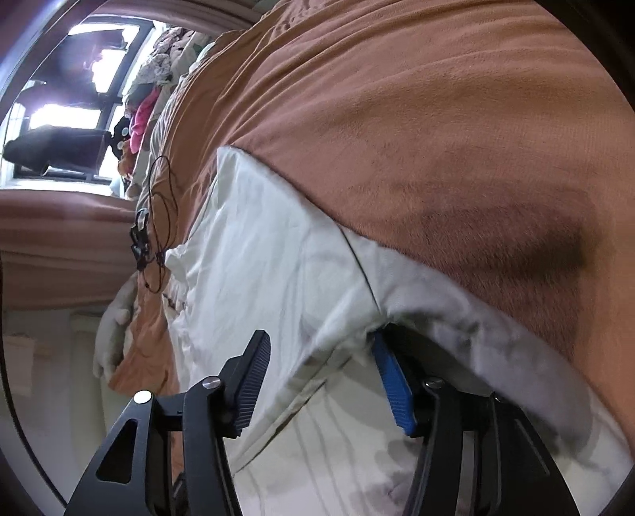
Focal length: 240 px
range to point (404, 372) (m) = 0.078
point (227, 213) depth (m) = 0.262
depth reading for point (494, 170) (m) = 0.076
